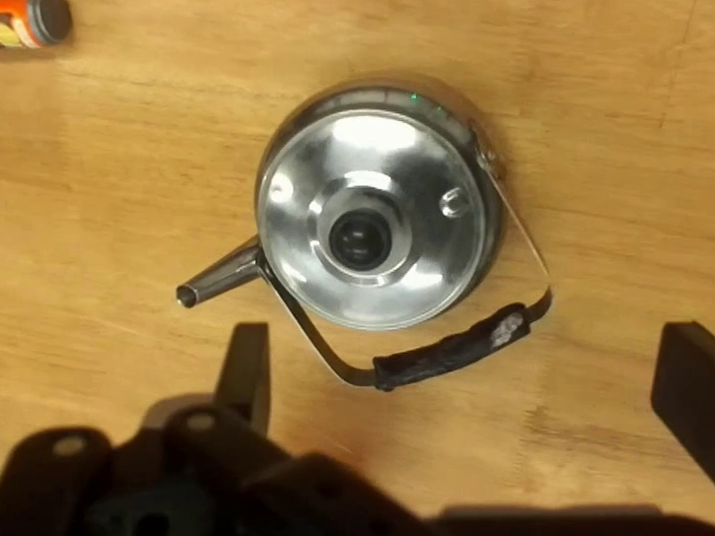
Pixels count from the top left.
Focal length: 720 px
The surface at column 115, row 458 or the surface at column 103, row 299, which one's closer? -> the surface at column 115, row 458
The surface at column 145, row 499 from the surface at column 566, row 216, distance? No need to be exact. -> 29 cm
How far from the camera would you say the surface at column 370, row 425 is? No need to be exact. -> 43 cm
